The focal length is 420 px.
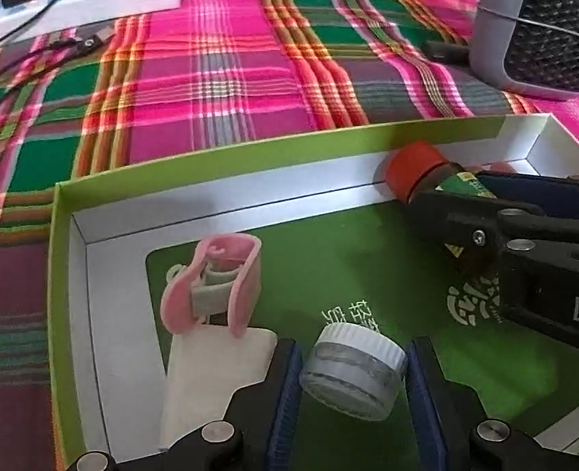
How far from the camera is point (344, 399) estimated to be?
0.110 m

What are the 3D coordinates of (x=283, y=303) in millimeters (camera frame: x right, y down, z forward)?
(-2, 24, 150)

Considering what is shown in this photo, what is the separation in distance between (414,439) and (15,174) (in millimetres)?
215

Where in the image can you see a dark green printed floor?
(419, 279)

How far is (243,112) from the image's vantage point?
0.221 metres

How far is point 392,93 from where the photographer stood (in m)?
0.244

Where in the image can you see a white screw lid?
(362, 340)

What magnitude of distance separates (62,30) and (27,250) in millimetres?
238

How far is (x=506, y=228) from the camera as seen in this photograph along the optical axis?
0.104 meters

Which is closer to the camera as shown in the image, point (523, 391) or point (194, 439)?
point (194, 439)

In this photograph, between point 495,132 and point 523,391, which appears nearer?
point 523,391

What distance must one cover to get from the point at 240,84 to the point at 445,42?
171mm

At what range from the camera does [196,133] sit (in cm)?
20.8

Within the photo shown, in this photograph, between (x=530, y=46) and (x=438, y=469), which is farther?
(x=530, y=46)

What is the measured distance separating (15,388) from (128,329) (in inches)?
2.01

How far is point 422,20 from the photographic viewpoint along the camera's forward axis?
1.122 ft

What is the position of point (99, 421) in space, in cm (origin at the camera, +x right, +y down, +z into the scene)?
(-6.2, 5.7, 11.5)

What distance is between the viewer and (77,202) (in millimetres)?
144

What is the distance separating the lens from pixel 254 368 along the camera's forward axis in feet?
0.375
